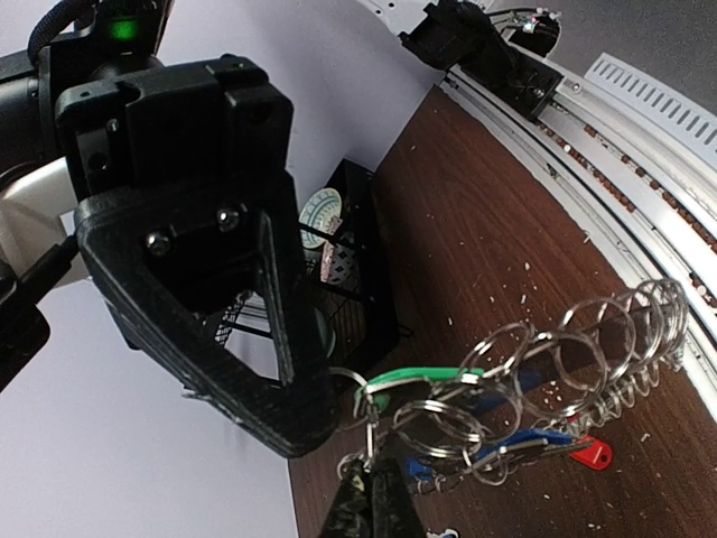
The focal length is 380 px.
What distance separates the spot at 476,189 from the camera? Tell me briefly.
Close to 44.3 cm.
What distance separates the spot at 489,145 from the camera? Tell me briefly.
Close to 43.9 cm.
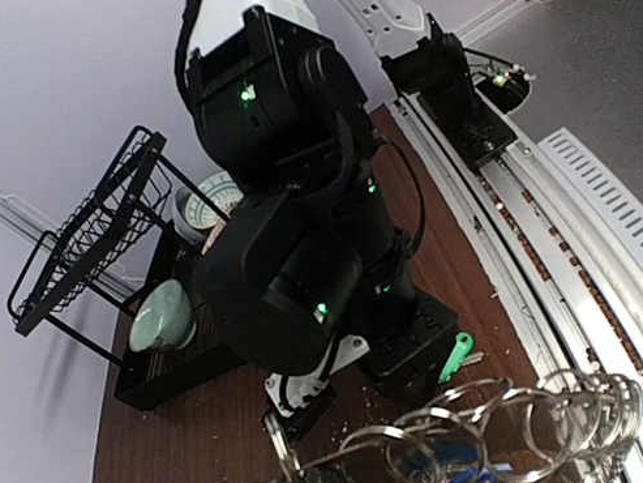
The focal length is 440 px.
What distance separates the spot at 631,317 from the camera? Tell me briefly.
Close to 28.4 cm.
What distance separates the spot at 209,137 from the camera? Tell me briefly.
Close to 22.2 cm.
